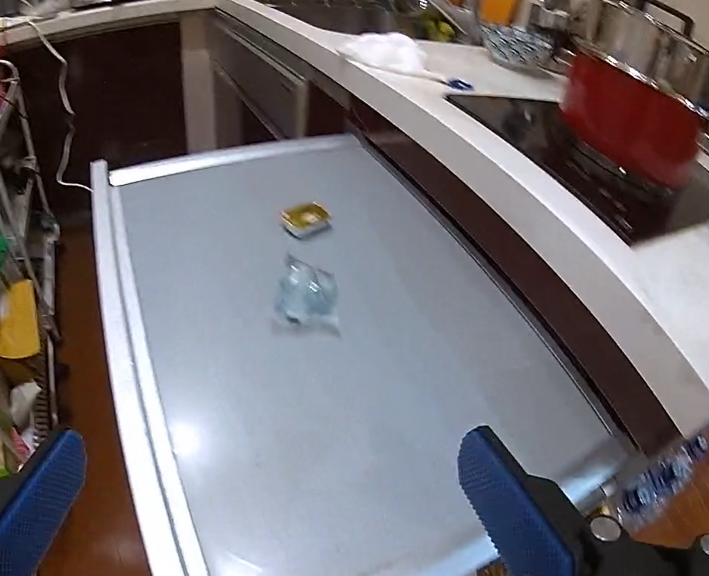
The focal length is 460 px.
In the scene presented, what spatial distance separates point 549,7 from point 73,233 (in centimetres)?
163.4

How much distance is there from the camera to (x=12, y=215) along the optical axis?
871mm

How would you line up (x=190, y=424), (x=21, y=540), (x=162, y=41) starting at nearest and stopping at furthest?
(x=21, y=540) → (x=190, y=424) → (x=162, y=41)

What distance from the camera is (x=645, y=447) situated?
313mm

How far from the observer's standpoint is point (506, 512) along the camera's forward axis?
8.6 cm

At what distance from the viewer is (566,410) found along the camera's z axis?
36.4cm

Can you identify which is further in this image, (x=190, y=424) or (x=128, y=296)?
(x=128, y=296)

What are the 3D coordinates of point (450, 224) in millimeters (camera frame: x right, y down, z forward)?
(115, -75, 529)

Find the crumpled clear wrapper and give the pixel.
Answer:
(308, 304)

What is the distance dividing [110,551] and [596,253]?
3.326ft

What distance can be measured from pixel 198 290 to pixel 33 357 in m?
0.68

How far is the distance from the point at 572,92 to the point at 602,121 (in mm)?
63

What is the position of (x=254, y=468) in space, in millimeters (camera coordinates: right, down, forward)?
(-65, 123, 288)

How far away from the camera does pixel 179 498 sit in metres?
0.26

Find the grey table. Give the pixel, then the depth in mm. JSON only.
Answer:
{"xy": [348, 419], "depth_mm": 329}

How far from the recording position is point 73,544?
2.427ft

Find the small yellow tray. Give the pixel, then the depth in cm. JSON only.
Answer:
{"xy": [305, 217], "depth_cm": 47.7}

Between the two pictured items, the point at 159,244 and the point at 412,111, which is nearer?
the point at 159,244

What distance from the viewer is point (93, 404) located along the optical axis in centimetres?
99.9

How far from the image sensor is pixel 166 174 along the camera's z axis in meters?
0.54
